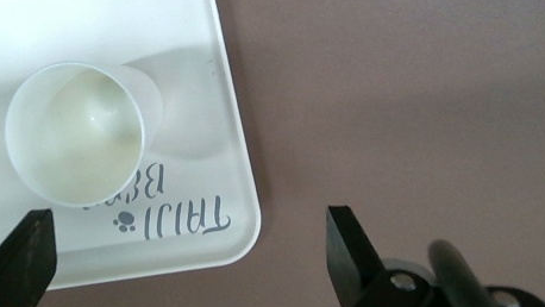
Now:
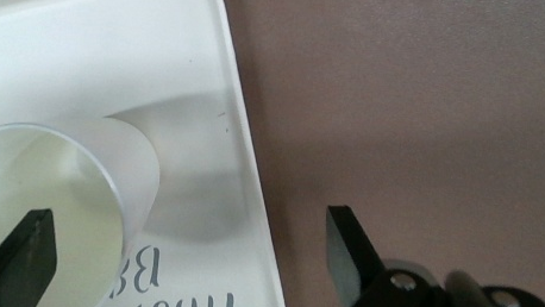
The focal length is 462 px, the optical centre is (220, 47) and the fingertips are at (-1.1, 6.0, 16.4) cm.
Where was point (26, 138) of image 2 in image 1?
[63, 79]
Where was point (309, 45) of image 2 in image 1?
[276, 8]
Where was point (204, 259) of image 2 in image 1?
[197, 172]
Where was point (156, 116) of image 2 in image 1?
[159, 63]
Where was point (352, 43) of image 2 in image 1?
[308, 5]
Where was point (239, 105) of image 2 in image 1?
[223, 54]
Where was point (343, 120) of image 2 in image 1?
[302, 65]
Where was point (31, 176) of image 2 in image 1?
[66, 108]
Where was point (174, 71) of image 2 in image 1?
[172, 29]
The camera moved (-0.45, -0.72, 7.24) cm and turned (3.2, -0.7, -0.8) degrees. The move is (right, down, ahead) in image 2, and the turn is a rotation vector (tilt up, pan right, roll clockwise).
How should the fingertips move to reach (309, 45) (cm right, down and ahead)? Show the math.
Match in image 1: (276, 8)
Lens distortion: small
With the camera's turn undone = (276, 8) rotated by (-3.2, 0.7, 0.8) degrees = (282, 35)
Shift in x = 282 - 309 = -27 px
Pixels from centre = 282 - 220 = 62 px
Depth = (focal length * move right - pixels from centre * move ahead) / shift = (462 * (-0.45) - 62 * 7.24) / (-27) = (-207.9 - 448.88) / (-27) = -656.78 / (-27) = 24.3 cm
Right of the camera = (x - centre x) * depth / focal length = (309 - 220) * 24.3 / 462 = 4.7 cm
Down from the camera = (y - centre y) * depth / focal length = (45 - 47) * 24.3 / 462 = -0.1 cm
Offset = (right, down, depth) - fingertips = (4.7, -0.1, 24.3) - (-1.1, 6.0, 16.4) = (5.8, -6.1, 7.9) cm
Between the fingers? no
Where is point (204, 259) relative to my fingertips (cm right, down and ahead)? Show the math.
Match in image 1: (197, 172)
Lens distortion: small
With the camera's turn undone = (197, 172) rotated by (-3.2, 0.7, 0.8) degrees = (200, 200)
Shift in y = 200 - 259 = -59 px
Pixels from centre = 200 - 47 = 153 px
Depth = (focal length * move down - pixels from centre * move ahead) / shift = (462 * (-0.72) - 153 * 7.24) / (-59) = (-332.64 - 1107.72) / (-59) = -1440.36 / (-59) = 24.4 cm
Right of the camera = (x - centre x) * depth / focal length = (204 - 220) * 24.4 / 462 = -0.8 cm
Down from the camera = (y - centre y) * depth / focal length = (259 - 47) * 24.4 / 462 = 11.2 cm
Offset = (right, down, depth) - fingertips = (-0.8, 11.2, 24.4) - (-1.1, 6.0, 16.4) = (0.3, 5.2, 8.0) cm
Between the fingers? no
